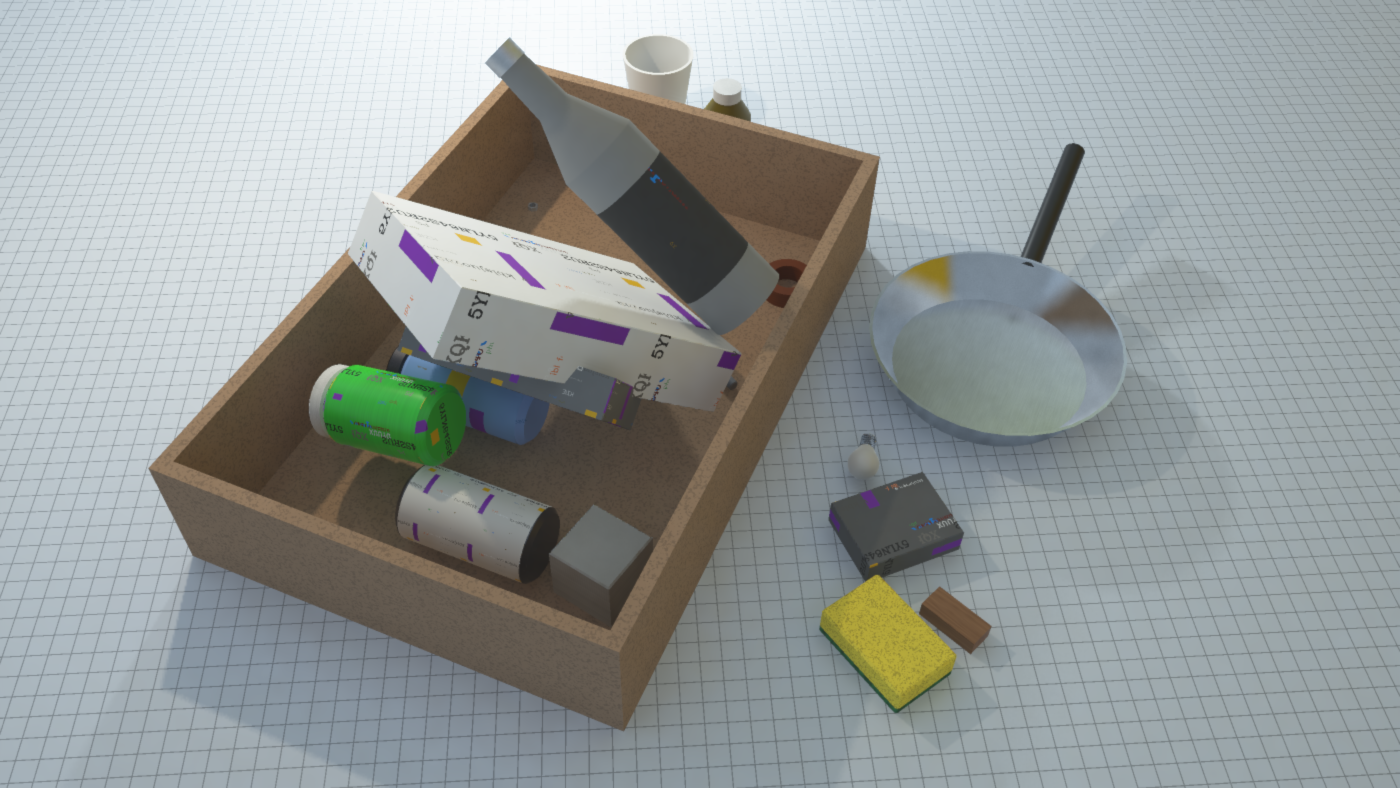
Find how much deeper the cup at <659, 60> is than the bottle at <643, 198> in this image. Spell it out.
Sixteen inches

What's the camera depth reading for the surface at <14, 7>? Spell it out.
Sixty-three inches

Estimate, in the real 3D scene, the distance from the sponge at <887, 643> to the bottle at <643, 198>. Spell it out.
Sixteen inches

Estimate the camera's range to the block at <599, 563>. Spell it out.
Thirty-nine inches

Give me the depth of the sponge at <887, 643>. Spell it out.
Thirty-eight inches

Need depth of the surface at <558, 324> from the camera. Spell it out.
Thirty-eight inches

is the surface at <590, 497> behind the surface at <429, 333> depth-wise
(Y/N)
Y

